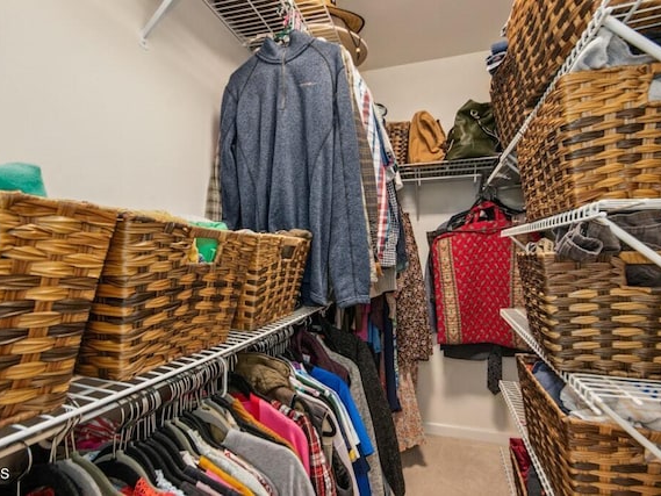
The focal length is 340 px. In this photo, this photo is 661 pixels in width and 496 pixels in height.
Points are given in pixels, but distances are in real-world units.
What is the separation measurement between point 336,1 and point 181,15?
91 cm

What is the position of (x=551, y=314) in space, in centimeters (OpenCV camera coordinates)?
(45, 14, 69)

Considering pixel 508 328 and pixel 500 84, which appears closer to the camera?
pixel 500 84

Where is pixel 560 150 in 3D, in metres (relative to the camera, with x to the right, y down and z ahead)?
(0.47, -0.20, 0.67)

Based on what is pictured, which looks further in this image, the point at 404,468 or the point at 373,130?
the point at 404,468

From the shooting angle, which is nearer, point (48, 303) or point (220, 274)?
point (48, 303)

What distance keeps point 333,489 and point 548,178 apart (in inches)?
33.4

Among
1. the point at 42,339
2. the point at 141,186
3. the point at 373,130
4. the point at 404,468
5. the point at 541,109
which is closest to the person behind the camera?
the point at 42,339

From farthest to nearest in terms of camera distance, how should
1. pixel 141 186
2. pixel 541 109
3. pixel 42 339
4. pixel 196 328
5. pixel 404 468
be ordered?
pixel 404 468
pixel 141 186
pixel 541 109
pixel 196 328
pixel 42 339

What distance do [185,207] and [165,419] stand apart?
0.65 m

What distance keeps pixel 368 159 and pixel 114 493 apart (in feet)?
3.32

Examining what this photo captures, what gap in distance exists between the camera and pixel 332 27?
1394mm

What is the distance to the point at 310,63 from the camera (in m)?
1.15

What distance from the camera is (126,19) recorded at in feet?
2.96

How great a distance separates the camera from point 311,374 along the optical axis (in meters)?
1.03

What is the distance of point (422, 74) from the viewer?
217 cm

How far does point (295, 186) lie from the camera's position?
3.71 feet

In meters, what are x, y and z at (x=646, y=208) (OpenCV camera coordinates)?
(0.55, -0.07, 0.58)

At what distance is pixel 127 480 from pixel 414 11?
2068 mm

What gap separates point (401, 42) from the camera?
6.42 feet

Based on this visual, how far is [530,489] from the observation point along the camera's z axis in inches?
37.1

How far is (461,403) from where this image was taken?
6.82 ft

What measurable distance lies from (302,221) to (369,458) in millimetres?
764
